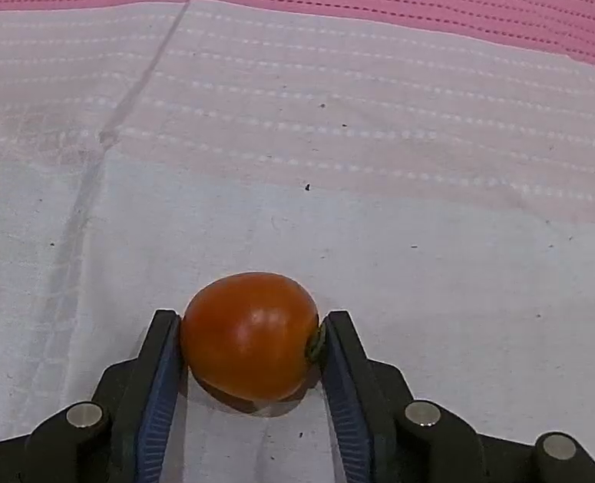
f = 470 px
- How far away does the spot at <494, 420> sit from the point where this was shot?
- 0.120 metres.
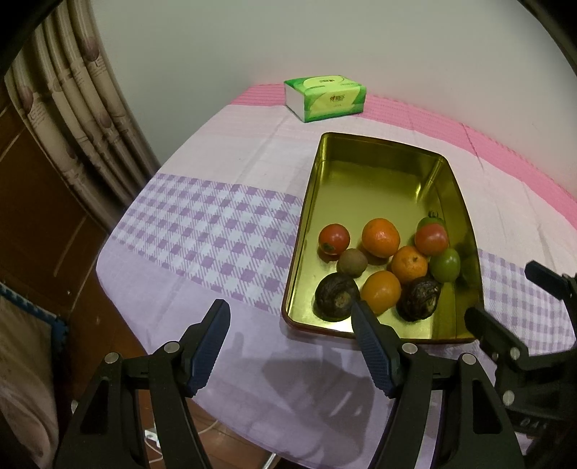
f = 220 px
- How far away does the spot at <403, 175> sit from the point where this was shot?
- 0.272 metres.
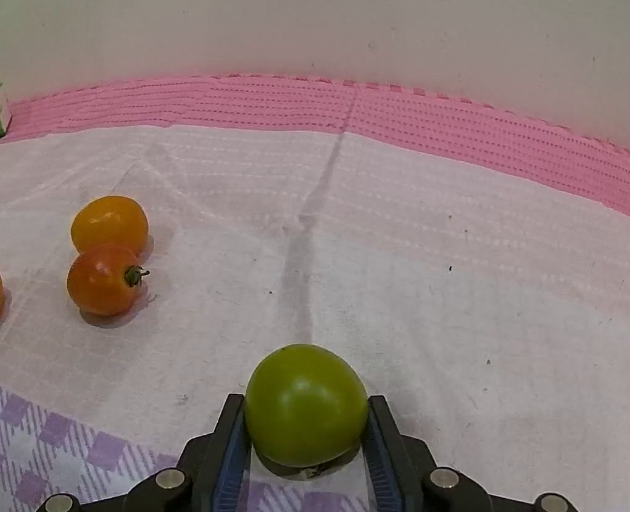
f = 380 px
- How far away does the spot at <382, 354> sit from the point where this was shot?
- 0.142 metres.
